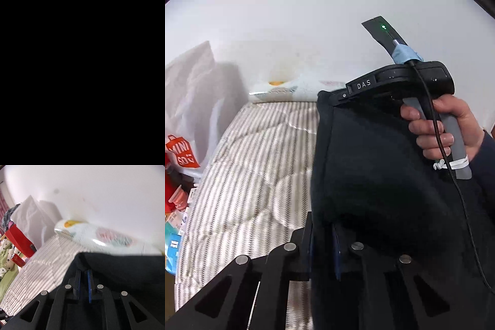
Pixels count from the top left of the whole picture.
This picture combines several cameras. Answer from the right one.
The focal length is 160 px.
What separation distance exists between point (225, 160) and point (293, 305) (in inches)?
7.06

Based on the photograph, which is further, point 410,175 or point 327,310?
point 410,175

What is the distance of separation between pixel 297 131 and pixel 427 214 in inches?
7.83

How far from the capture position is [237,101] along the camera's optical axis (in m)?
0.285

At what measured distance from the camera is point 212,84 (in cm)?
21.3

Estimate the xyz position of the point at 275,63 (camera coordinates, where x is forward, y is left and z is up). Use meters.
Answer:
(0.267, 0.111, 0.218)

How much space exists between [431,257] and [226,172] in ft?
0.786

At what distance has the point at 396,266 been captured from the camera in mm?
60

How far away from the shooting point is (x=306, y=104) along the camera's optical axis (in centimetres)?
28.7

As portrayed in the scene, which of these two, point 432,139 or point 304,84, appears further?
point 304,84

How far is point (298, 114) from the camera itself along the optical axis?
0.847 feet

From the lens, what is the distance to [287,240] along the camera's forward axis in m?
0.118

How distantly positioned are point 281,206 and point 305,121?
15.1cm

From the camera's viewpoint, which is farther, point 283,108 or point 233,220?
point 283,108

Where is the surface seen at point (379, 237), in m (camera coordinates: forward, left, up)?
(0.122, -0.044, -0.062)

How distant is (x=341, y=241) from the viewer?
83 mm

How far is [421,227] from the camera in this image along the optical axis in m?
0.123
